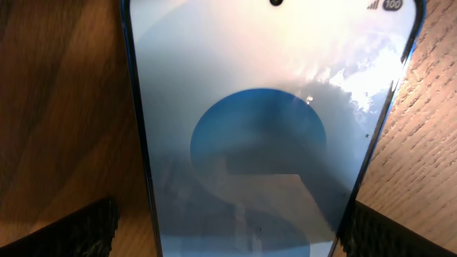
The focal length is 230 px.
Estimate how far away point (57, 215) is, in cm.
9.8
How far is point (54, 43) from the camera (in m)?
0.07
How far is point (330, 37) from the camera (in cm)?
6.7
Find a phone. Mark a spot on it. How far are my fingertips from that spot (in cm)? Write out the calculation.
Where the fingertips would meet: at (227, 211), depth: about 9.5 cm
Phone: at (267, 76), depth: about 7.1 cm
Ahead = object depth - fingertip depth = 7.1 - 9.5 = -2.4 cm
Right of the fingertips: about 1.2 cm
Down from the fingertips: about -5.0 cm
Straight-line distance = sqrt(ahead^2 + right^2 + down^2) = sqrt((-2.4)^2 + 1.2^2 + (-5.0)^2) = 5.7 cm
